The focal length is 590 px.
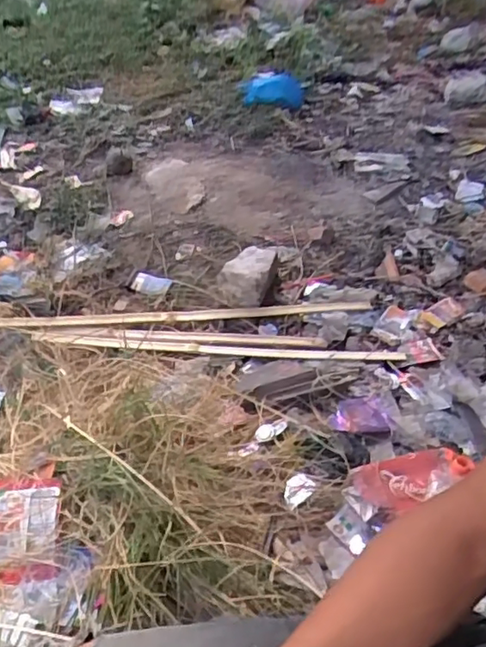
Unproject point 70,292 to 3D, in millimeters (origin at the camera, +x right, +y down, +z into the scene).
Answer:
(-370, -66, 1263)

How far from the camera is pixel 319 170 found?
66.98 inches

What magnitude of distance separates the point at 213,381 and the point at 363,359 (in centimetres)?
31.3

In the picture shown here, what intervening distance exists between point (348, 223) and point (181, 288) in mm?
513

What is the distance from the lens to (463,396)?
1152 mm

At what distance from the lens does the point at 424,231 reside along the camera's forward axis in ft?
5.079

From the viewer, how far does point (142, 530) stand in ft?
2.498

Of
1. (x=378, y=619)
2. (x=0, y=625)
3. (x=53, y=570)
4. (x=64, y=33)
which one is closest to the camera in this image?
(x=378, y=619)

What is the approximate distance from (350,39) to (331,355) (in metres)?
1.596

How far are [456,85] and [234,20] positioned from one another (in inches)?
33.72

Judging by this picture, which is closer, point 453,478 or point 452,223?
point 453,478

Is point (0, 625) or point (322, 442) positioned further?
point (322, 442)

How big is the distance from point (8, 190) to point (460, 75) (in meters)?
1.643

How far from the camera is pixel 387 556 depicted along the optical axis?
16.82 inches

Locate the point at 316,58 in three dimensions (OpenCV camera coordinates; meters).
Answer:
(0.262, -0.950, 2.175)

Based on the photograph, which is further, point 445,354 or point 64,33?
point 64,33

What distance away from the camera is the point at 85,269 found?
1.345 m

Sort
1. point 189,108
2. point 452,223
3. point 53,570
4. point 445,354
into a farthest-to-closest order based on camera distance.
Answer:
point 189,108 → point 452,223 → point 445,354 → point 53,570

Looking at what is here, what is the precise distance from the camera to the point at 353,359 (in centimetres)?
121.1

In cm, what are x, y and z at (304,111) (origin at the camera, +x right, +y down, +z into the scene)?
(20.2, -69.4, 197.2)

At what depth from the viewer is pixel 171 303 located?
129.3cm

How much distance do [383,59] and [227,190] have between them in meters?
1.064

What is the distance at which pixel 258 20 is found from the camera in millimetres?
2276
